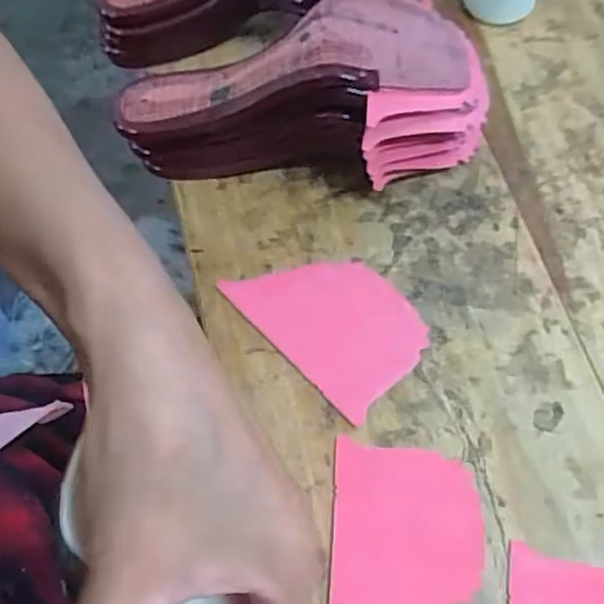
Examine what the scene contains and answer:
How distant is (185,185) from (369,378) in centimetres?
19.8

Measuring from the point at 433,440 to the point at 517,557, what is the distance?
0.273 ft

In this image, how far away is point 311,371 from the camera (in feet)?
1.33

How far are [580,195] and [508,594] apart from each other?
0.29 m

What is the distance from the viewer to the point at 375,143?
0.42 metres

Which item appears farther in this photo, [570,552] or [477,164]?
[477,164]

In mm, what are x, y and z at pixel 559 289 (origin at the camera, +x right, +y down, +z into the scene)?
(176, -5, 449)

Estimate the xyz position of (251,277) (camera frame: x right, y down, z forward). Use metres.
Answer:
(-0.035, -0.015, 0.442)

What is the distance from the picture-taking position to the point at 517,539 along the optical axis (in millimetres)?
364

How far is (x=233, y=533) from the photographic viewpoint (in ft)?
0.57

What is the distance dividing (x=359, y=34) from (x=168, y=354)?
31.3 cm

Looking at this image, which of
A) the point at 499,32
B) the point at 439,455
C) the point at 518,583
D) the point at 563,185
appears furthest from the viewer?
the point at 499,32

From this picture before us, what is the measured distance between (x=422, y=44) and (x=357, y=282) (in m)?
0.16

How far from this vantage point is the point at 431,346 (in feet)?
1.38

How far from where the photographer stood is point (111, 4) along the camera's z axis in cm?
50.4

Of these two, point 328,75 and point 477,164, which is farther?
point 477,164

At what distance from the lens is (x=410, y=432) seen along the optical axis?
0.39m

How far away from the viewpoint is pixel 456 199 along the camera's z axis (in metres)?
0.48

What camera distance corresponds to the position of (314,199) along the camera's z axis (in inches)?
18.75

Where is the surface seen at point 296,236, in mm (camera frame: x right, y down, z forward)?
(-5, -44, 460)

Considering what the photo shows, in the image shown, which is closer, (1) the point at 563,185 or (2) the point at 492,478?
(2) the point at 492,478

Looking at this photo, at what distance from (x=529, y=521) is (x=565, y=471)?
0.04 meters

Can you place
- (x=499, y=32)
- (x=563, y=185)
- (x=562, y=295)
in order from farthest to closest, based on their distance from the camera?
(x=499, y=32) → (x=563, y=185) → (x=562, y=295)
